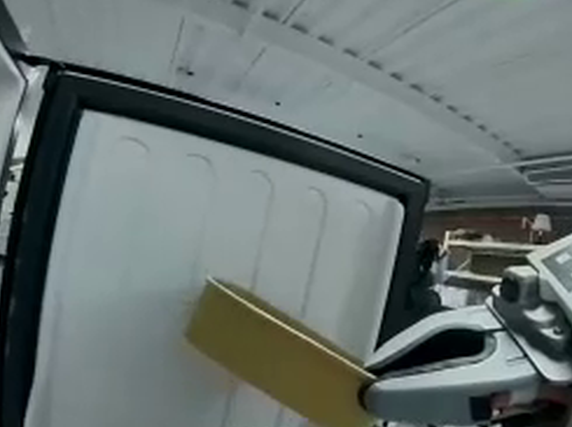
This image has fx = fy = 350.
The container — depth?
Looks like 0.22m.

